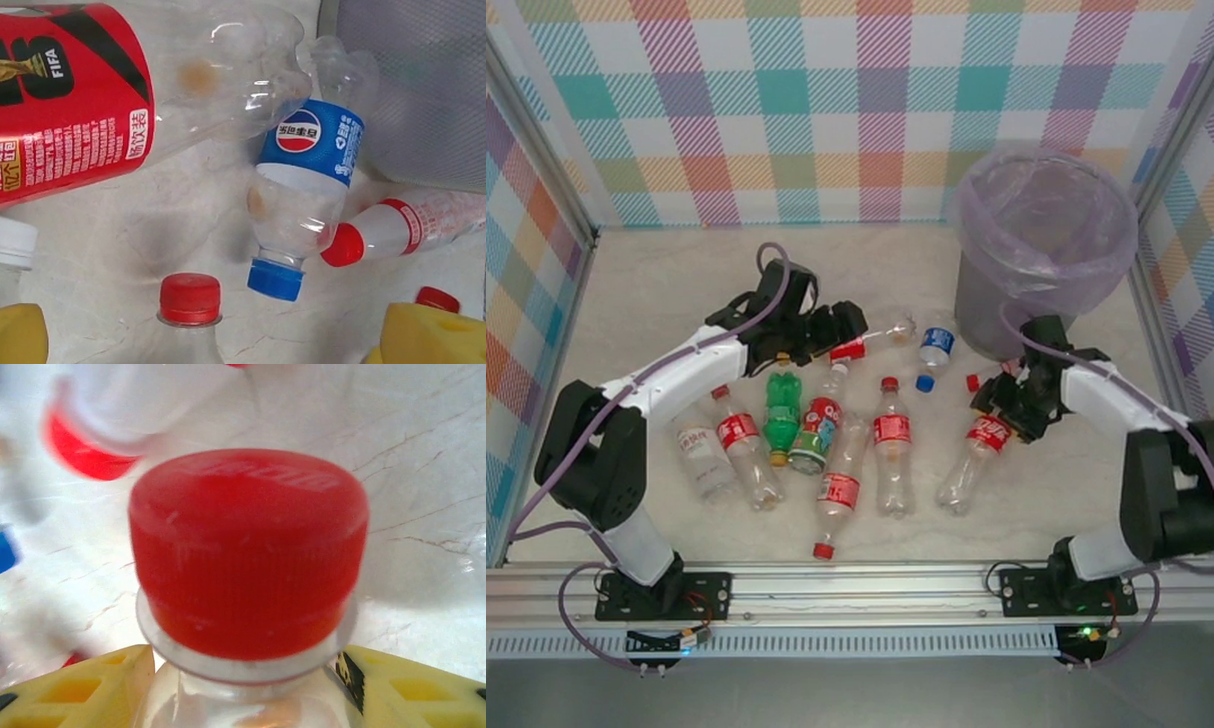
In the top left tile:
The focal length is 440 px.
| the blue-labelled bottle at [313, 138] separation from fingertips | 6.7 inches |
